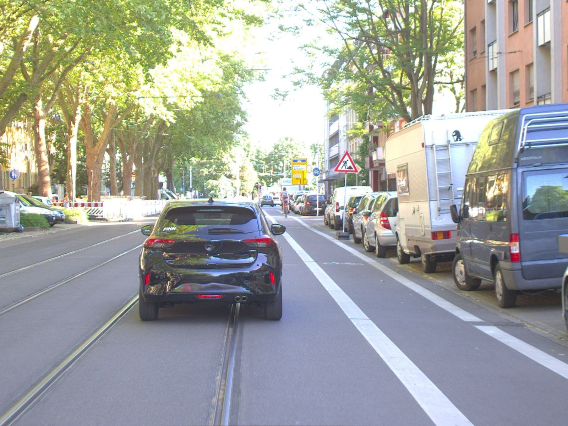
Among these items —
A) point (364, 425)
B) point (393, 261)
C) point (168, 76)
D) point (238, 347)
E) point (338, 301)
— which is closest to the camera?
point (364, 425)

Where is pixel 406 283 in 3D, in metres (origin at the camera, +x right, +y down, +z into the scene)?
(2.11, 1.20, 21.02)

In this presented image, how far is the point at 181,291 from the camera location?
13467 mm

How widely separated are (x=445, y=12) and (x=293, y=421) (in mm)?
55464

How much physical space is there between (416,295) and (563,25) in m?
24.6

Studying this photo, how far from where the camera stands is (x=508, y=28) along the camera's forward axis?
162 ft

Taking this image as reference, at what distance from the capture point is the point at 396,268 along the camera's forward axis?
25.2 meters

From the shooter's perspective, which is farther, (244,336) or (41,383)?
(244,336)

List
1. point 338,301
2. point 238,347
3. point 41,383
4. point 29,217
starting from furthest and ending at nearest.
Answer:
1. point 29,217
2. point 338,301
3. point 238,347
4. point 41,383

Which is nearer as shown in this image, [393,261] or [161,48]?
[393,261]

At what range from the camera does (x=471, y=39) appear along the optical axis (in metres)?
66.0

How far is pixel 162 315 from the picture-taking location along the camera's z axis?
13.9m

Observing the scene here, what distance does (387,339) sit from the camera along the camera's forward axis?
42.3 feet

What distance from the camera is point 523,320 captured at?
15391 mm

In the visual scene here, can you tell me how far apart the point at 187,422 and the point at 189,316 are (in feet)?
18.0

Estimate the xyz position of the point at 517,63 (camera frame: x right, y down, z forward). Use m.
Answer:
(9.42, -5.99, 49.37)

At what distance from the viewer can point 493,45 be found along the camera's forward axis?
2152 inches

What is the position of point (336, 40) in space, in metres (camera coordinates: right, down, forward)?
(2.81, -9.10, 64.74)

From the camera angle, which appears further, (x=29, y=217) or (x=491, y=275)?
(x=29, y=217)

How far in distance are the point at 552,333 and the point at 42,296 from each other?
8.11m

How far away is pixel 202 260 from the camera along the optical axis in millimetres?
13540

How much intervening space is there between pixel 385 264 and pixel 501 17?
2819cm

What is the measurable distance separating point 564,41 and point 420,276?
2025 centimetres
